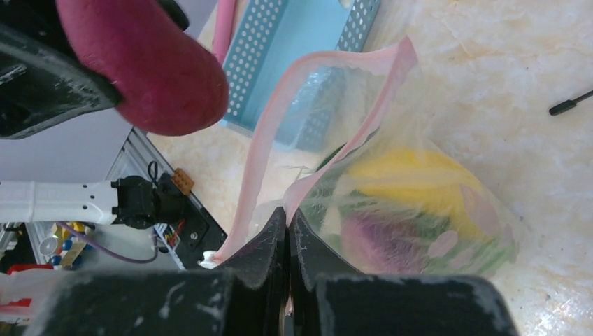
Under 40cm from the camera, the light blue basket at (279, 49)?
no
